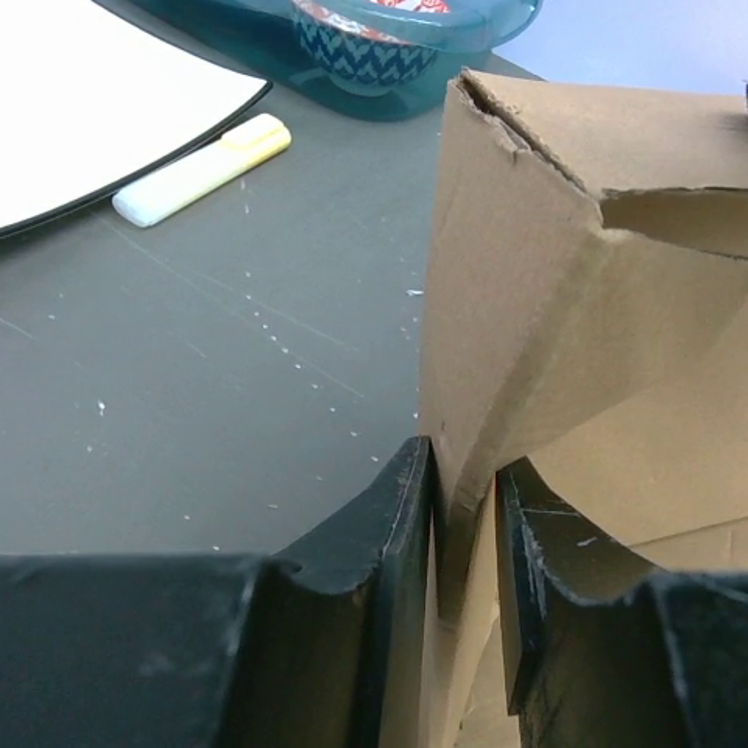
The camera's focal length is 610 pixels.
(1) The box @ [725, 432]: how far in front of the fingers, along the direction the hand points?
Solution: 4.9 cm
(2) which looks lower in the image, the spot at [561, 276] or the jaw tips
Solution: the jaw tips
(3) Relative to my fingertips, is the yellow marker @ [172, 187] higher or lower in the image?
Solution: higher
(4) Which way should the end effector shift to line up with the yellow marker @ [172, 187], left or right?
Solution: left
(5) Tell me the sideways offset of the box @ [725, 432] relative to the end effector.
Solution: right by 9.8 cm
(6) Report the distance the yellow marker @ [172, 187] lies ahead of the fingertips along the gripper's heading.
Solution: 19.6 cm
